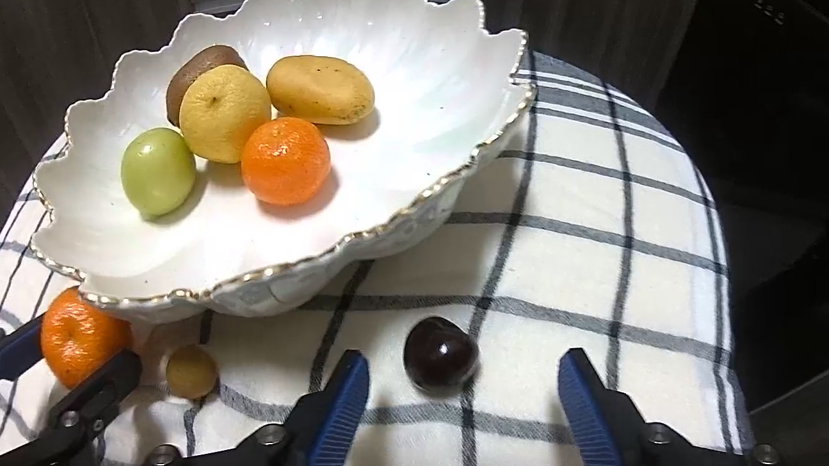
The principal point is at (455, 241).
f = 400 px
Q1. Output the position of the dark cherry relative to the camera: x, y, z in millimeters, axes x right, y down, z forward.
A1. -8, 36, 137

